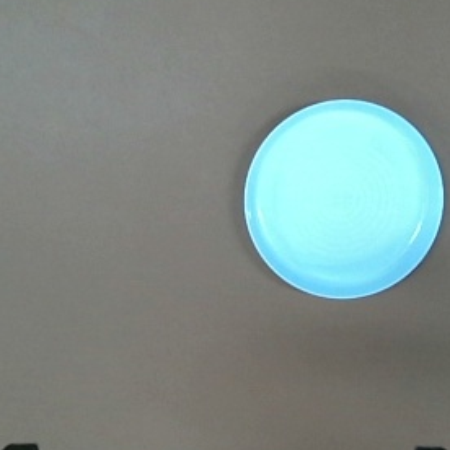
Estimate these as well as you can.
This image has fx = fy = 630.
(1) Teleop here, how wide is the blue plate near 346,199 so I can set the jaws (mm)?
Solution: 187 mm, roughly.
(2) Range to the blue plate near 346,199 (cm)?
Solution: Around 59.9 cm.
